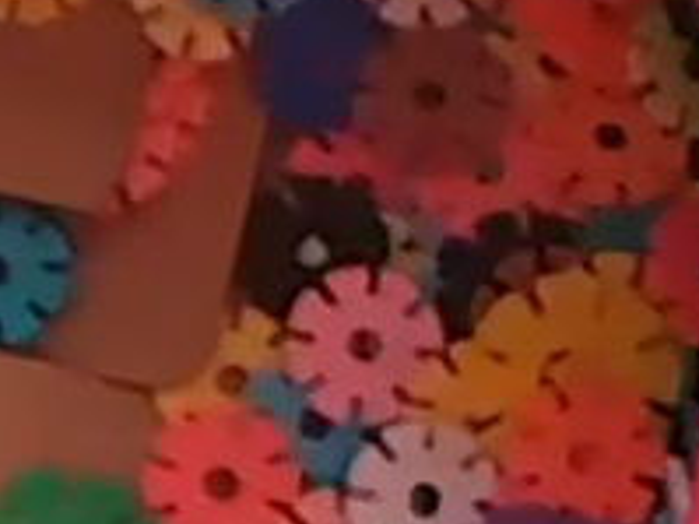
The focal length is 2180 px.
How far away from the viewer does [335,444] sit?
445 mm

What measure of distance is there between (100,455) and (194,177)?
0.201ft

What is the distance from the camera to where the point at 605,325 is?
1.437 ft

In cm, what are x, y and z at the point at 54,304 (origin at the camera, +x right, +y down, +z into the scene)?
(-6.1, 0.9, 45.5)

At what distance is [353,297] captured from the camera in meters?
0.45

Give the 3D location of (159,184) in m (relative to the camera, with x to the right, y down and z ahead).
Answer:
(-0.040, -0.016, 0.458)

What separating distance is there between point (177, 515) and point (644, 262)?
0.11m

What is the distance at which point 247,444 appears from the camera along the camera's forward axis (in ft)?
1.46

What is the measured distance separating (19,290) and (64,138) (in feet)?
0.11

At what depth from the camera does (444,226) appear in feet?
1.47

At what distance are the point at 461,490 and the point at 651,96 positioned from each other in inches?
3.53

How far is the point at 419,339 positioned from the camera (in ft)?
1.46

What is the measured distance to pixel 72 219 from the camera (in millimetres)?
456

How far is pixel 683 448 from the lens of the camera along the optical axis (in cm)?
43.4

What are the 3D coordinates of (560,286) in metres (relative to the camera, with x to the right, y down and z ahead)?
(0.042, 0.005, 0.437)

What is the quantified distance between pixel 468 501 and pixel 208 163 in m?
0.09

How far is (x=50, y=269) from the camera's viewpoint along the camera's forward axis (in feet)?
1.49

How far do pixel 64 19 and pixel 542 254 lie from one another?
11.5 centimetres
